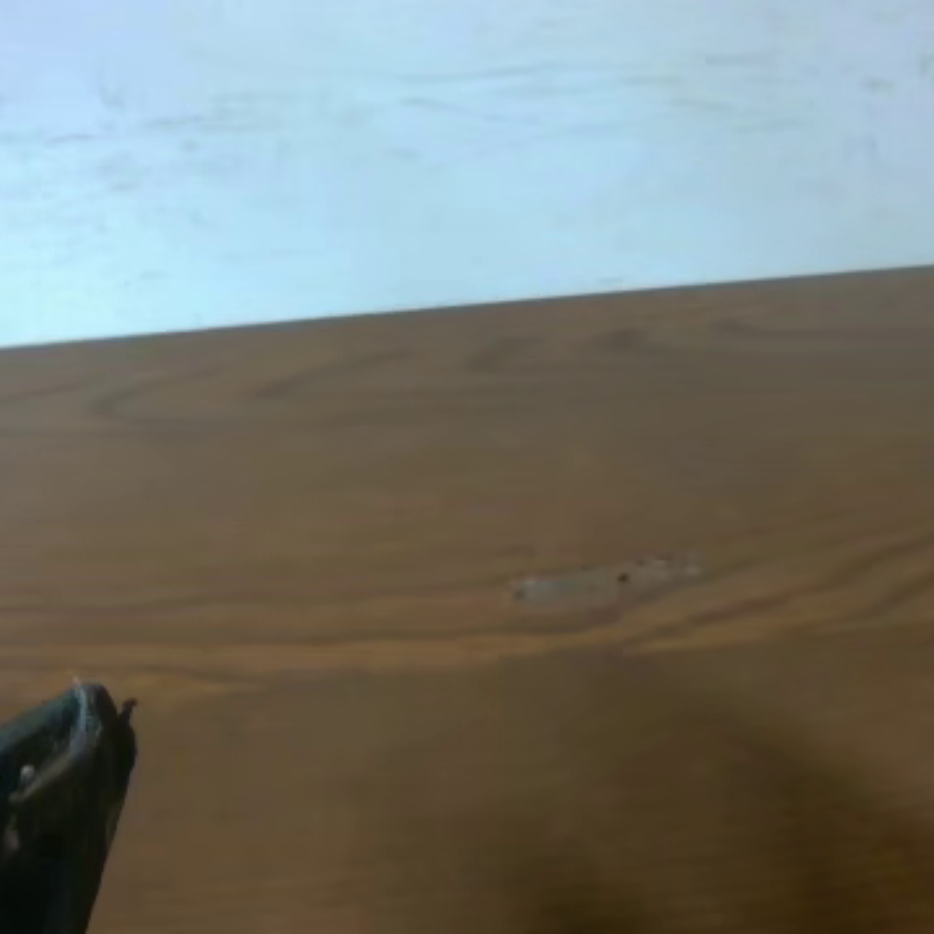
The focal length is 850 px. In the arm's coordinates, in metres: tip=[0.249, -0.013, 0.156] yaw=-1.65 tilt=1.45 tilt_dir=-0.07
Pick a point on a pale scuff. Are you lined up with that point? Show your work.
Pale scuff: at (605, 579)
Spot straight below the gripper: below the image
Offset right in the image ≈ 0.016 m
Offset up in the image ≈ 0.223 m
Image right, in the arm's axes = (cos(yaw), sin(yaw)) = (cos(-1.65), sin(-1.65)) = (-0.079, -0.997)
Image up, in the arm's axes = (-sin(yaw), cos(yaw)) = (0.997, -0.079)
Move = offset right * image right + offset up * image up = 0.016 * (-0.079, -0.997) + 0.223 * (0.997, -0.079) = (0.221, -0.034) m
Target = tip + move = (0.249, -0.013) + (0.221, -0.034) = (0.470, -0.047) m
Distance to move = sqrt(0.221^2 + (-0.034)^2) = 0.224 m
Lined up (within 0.02 m)? 0.224 >= 0.02, so no
